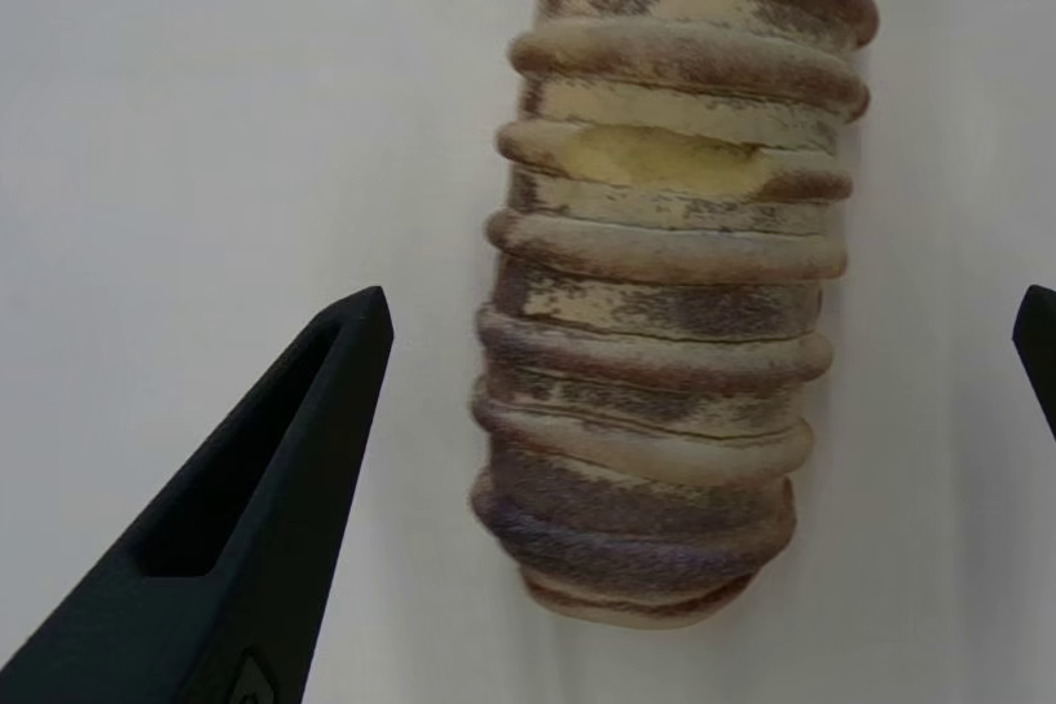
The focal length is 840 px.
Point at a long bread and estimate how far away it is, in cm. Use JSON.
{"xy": [667, 259], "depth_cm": 13.6}
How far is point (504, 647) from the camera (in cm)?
20.6
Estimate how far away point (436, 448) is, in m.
0.193
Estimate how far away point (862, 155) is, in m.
0.179
